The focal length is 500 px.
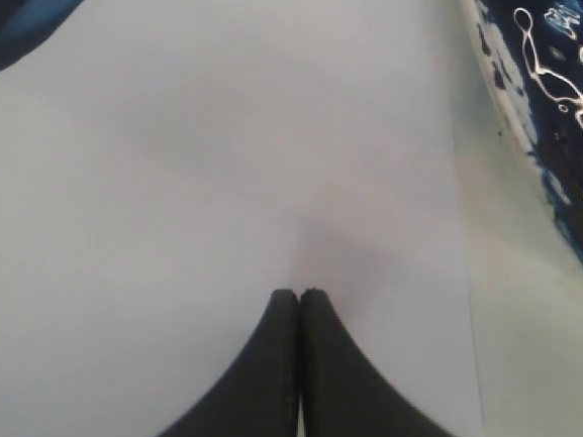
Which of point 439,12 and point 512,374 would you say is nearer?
point 512,374

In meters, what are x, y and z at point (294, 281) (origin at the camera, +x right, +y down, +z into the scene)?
(0.001, 0.017, 0.135)

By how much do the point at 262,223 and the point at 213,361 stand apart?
3.7 centimetres

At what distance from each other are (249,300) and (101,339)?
0.121 ft

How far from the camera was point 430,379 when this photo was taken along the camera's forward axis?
136 mm

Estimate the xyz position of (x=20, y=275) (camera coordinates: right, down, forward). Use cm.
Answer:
(-6.6, 1.4, 12.2)

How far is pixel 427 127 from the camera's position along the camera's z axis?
5.98 inches

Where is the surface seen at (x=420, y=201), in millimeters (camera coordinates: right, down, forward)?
(38, -5, 147)

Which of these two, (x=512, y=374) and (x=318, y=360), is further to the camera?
(x=512, y=374)

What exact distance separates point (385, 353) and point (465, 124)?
0.243ft

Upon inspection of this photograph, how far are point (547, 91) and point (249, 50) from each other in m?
0.091

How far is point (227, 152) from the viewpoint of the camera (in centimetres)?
13.8

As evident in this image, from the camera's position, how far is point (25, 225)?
0.410ft

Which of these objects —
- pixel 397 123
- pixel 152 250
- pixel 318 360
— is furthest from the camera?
pixel 397 123

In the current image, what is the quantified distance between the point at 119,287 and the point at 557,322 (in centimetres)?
12.2

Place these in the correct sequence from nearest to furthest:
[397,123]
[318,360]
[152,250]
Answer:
[318,360], [152,250], [397,123]

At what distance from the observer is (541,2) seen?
0.159 m

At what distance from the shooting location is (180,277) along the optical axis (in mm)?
129

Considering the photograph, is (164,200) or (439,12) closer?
(164,200)

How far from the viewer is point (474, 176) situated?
152 mm

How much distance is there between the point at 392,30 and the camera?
0.513 ft

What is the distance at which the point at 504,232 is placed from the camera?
0.490ft

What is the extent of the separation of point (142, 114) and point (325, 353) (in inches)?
3.35
